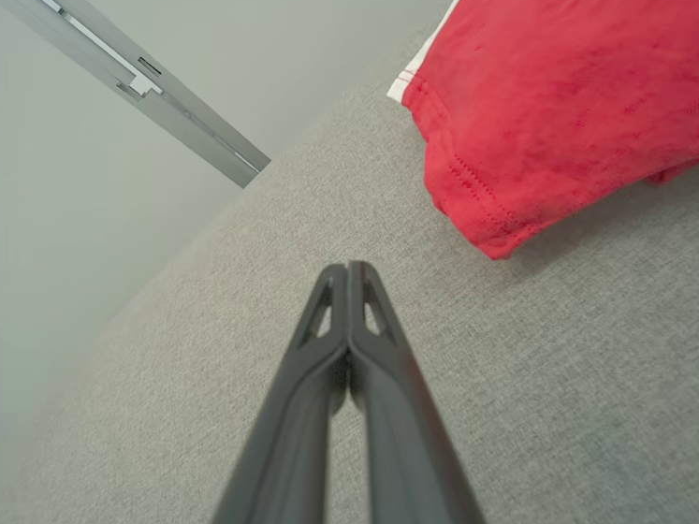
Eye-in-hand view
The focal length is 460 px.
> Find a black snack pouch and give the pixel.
I don't see a black snack pouch.
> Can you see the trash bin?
No.
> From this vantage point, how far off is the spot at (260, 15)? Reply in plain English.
Approximately 25.4 in.
